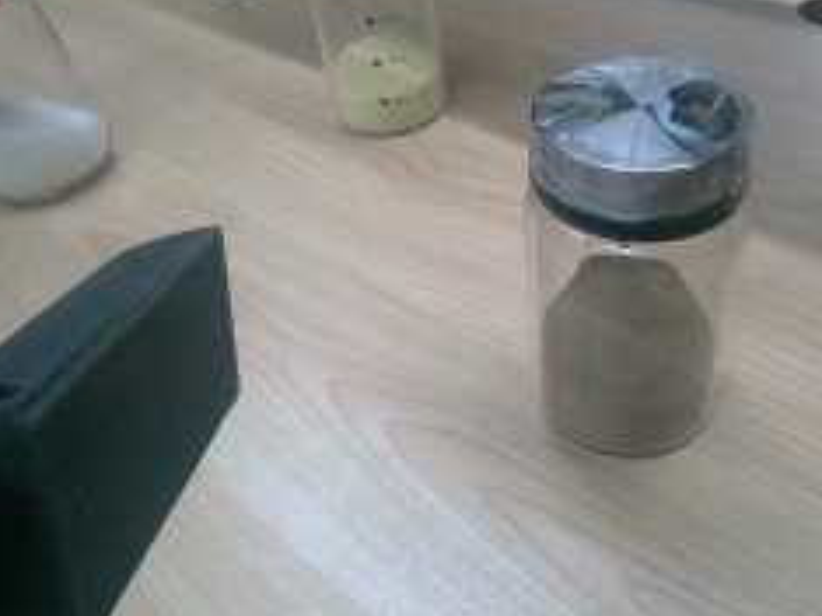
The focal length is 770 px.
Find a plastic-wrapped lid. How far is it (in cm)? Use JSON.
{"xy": [641, 159], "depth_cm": 19.1}
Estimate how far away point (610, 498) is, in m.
0.243
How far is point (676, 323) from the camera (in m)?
0.218
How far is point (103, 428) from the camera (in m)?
0.068
